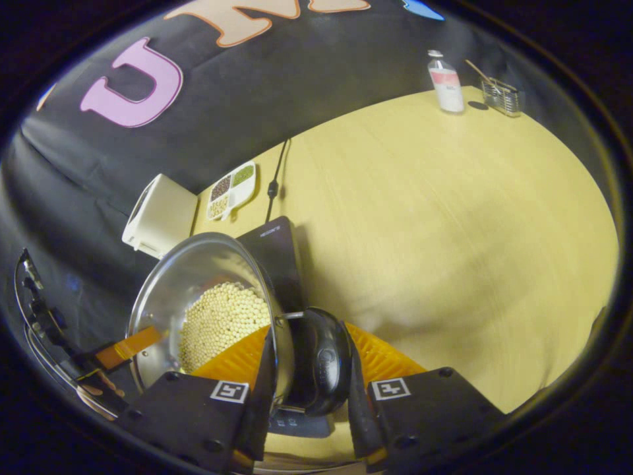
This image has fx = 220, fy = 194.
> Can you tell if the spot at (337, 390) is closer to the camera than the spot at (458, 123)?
Yes.
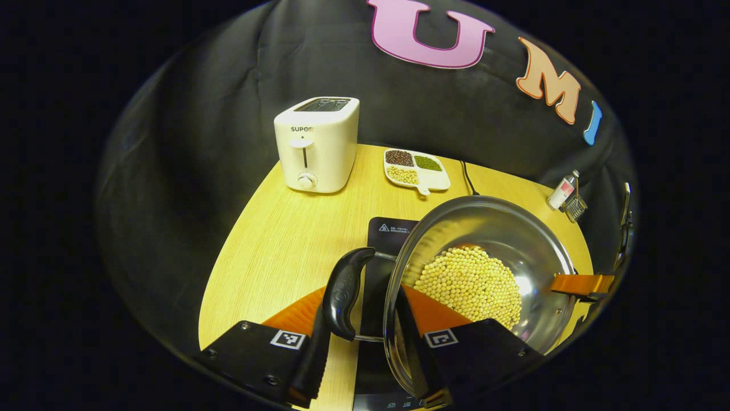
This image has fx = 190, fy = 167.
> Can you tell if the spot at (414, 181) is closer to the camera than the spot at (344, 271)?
No.
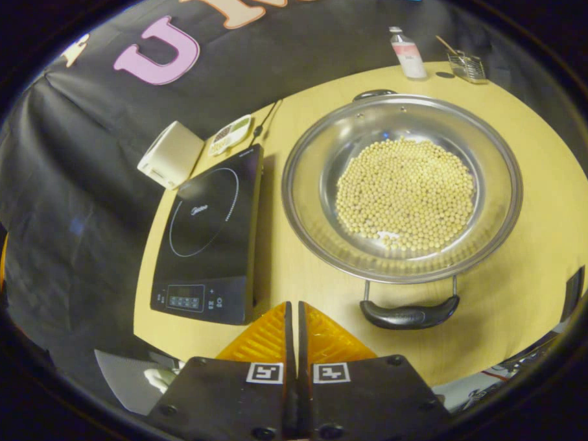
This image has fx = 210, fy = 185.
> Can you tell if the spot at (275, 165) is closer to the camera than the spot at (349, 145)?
No.
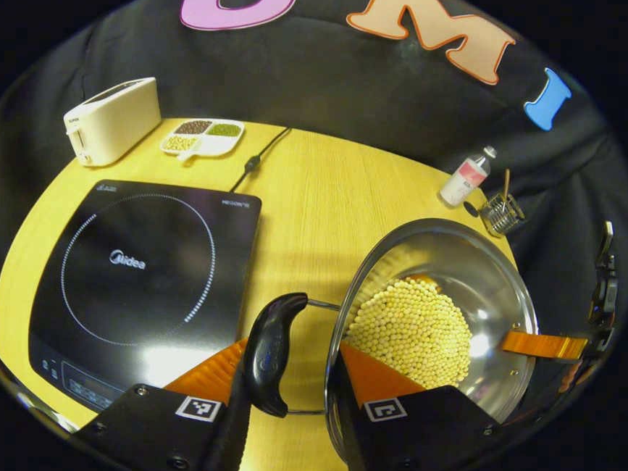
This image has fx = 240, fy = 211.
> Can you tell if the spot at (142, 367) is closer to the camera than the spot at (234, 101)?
Yes.
